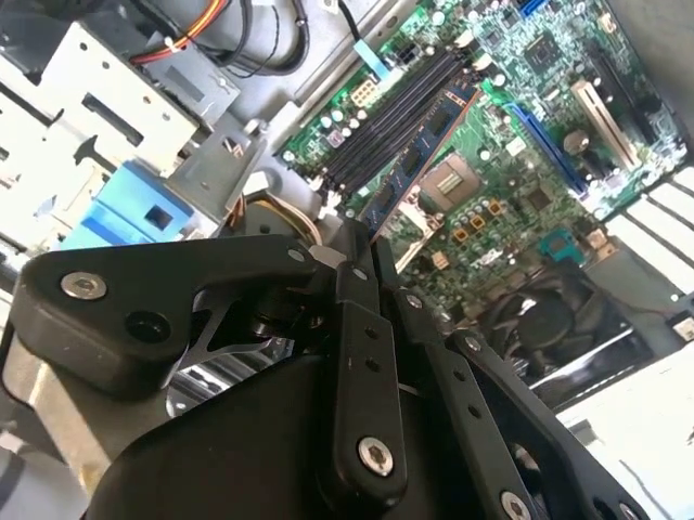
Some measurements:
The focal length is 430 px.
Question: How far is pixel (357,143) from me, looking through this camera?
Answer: 34.1 centimeters.

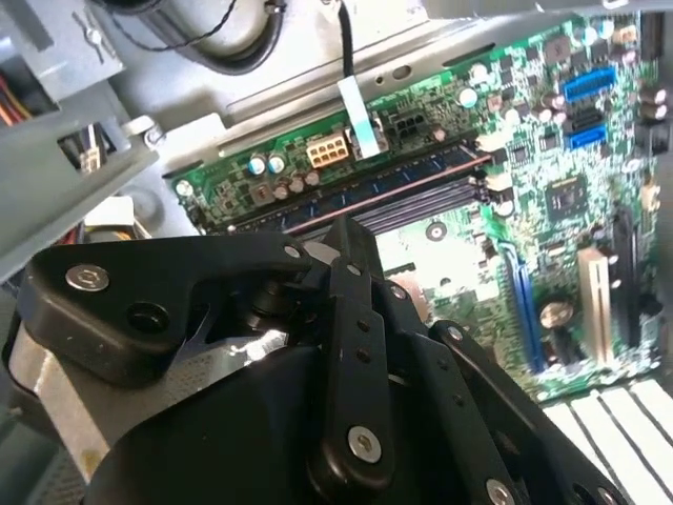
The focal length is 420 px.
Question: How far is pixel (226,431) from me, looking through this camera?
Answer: 6.2 centimeters.

